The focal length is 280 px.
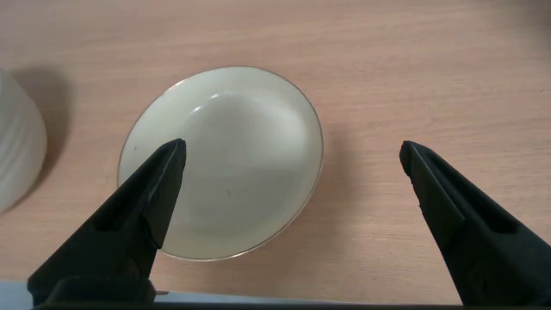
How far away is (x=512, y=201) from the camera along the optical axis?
16.3 centimetres

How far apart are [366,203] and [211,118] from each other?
0.133 m

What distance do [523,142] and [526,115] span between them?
0.075ft

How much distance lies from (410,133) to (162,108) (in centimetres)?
18.3

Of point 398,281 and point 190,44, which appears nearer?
point 398,281

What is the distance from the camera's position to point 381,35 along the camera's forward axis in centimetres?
24.8

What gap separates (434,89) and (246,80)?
0.142m

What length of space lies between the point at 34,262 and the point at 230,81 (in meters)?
0.187

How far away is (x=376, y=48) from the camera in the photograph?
0.789ft

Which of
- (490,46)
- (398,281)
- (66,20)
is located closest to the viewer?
(398,281)

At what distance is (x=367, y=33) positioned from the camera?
252mm

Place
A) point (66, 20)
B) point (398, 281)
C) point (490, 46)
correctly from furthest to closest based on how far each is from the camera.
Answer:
point (66, 20) > point (490, 46) > point (398, 281)

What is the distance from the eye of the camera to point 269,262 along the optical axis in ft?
0.554

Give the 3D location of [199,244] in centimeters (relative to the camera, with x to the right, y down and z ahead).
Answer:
(-4.7, 5.6, 17.5)

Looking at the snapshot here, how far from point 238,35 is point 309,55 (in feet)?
0.260

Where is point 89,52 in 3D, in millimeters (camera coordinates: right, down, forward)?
(-201, -111, 306)

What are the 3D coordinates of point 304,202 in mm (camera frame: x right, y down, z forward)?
(19, 31, 180)

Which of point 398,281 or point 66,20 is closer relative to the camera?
point 398,281

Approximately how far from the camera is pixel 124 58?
0.950 feet

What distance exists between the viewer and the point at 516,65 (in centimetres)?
20.9

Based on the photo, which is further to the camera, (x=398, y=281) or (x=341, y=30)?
(x=341, y=30)

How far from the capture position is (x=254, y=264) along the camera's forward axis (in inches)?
6.66

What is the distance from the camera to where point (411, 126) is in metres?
0.198
